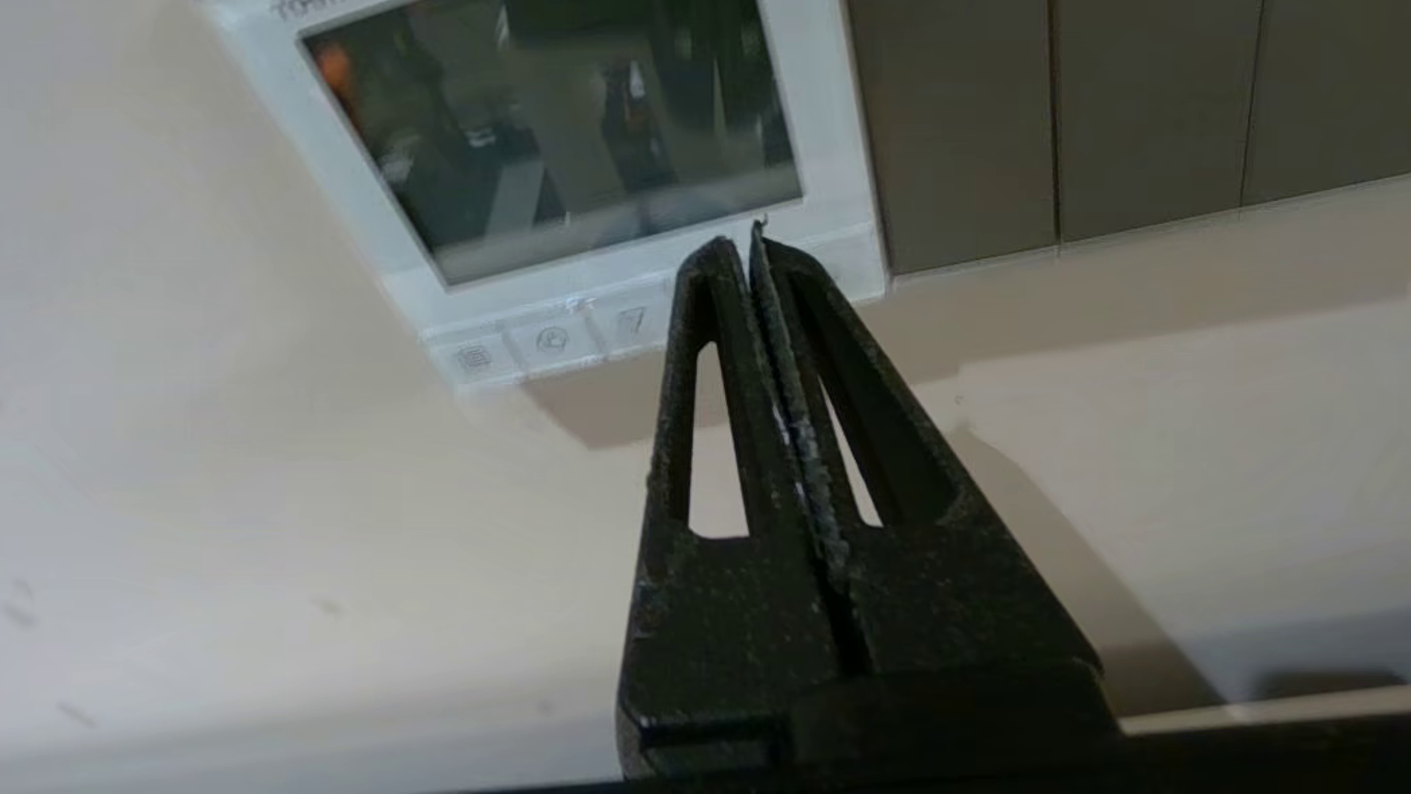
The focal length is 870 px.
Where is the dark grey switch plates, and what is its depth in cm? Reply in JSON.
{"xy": [1155, 26], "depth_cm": 12.0}
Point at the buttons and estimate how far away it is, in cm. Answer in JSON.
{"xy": [553, 341], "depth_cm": 15.8}
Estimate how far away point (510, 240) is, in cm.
14.5
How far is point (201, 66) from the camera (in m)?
0.141
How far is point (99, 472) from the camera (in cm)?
21.2
